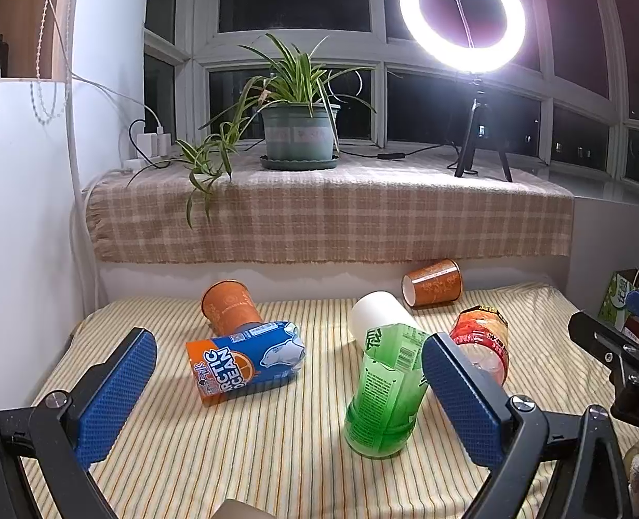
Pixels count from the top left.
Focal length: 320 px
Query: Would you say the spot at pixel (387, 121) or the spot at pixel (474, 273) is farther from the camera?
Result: the spot at pixel (387, 121)
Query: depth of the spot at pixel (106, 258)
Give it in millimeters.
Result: 458 mm
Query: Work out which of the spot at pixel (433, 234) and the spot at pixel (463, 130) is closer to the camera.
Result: the spot at pixel (433, 234)
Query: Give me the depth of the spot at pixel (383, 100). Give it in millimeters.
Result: 1073 mm
